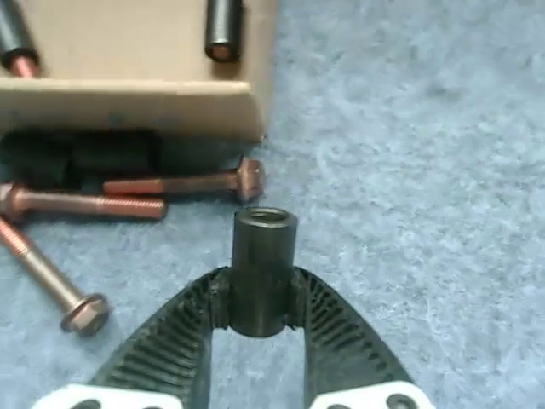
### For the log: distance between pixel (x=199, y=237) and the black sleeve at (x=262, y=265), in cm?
In the real scene, pixel (x=199, y=237) and the black sleeve at (x=262, y=265) are separated by 8.3 cm, point to point.

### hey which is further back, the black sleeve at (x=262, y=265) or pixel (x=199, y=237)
Measured from the camera, the farther of the black sleeve at (x=262, y=265) and pixel (x=199, y=237) is pixel (x=199, y=237).

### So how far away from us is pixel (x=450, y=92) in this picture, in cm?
Measured from the camera, pixel (x=450, y=92) is 18.2 cm away.

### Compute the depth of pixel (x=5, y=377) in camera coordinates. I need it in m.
The depth of pixel (x=5, y=377) is 0.173 m.

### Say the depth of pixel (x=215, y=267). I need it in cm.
Pixel (x=215, y=267) appears at a camera distance of 17.5 cm.

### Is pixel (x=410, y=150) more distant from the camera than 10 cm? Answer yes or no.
yes

